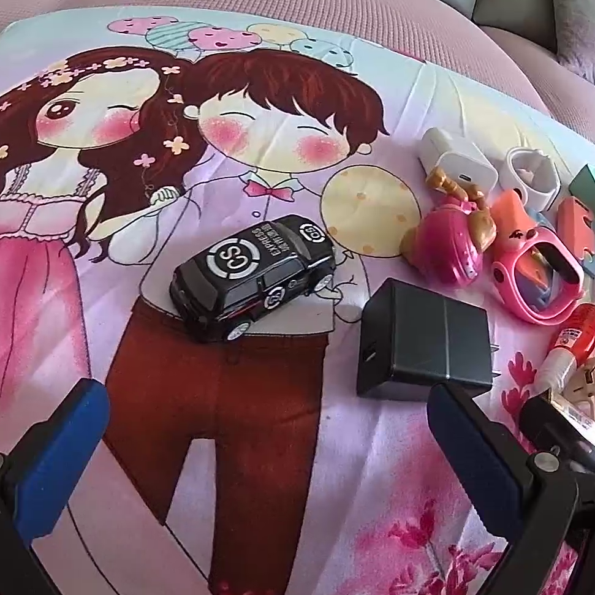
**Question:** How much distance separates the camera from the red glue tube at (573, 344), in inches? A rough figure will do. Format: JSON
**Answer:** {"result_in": 6}

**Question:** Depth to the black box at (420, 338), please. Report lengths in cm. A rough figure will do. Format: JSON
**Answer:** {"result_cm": 13}

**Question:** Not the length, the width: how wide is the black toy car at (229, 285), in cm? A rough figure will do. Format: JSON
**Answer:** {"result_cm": 3}

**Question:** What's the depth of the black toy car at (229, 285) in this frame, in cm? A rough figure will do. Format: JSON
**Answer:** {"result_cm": 13}

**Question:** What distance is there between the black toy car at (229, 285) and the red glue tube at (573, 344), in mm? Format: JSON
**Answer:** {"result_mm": 182}

